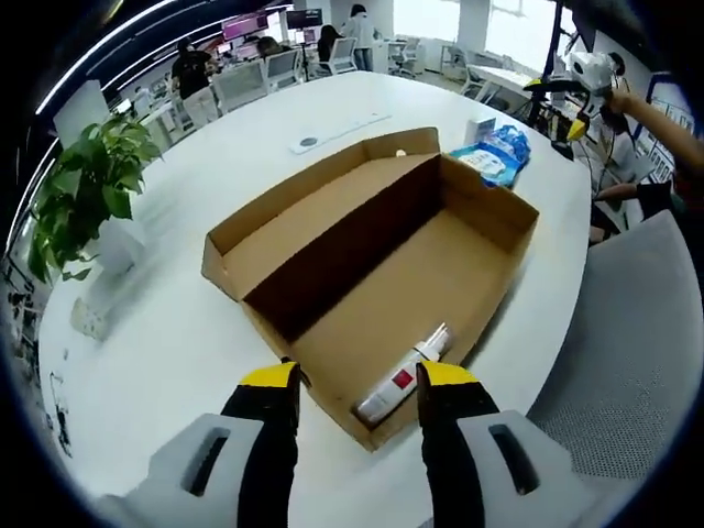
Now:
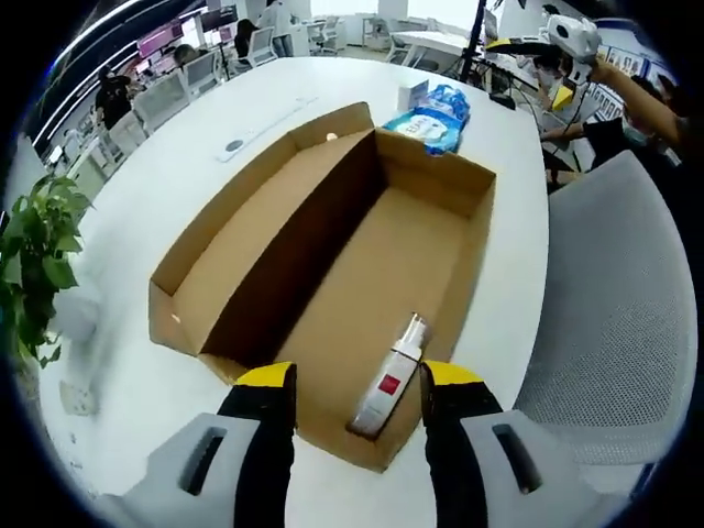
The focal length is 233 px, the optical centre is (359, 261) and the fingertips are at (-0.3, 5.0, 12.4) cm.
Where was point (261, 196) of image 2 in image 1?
[326, 191]
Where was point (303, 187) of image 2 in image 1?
[366, 191]
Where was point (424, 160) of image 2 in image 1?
[478, 190]
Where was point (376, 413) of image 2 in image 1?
[383, 402]
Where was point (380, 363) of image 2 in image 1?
[400, 358]
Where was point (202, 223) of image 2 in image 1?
[267, 202]
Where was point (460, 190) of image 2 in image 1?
[505, 223]
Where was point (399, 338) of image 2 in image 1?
[423, 340]
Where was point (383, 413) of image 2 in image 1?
[389, 404]
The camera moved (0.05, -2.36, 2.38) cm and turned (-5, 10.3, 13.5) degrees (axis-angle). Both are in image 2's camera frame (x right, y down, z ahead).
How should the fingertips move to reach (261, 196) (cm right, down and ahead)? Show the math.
In image 1: (326, 191)
Lens distortion: too large to triangulate
Depth by eye ≈ 26.8 cm
Right of the camera ≈ -12.4 cm
Down from the camera ≈ -8.2 cm
From the fingertips = (right, down, depth) - fingertips = (-12.4, -8.2, 26.8) - (-0.3, 5.0, 12.4) = (-12.1, -13.2, 14.4) cm
Between the fingers? no
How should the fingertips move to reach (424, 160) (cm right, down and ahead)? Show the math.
In image 1: (478, 190)
Lens distortion: too large to triangulate
Depth by eye ≈ 24.6 cm
Right of the camera ≈ 7.5 cm
Down from the camera ≈ -11.8 cm
From the fingertips = (right, down, depth) - fingertips = (7.5, -11.8, 24.6) - (-0.3, 5.0, 12.4) = (7.8, -16.8, 12.2) cm
Between the fingers? no
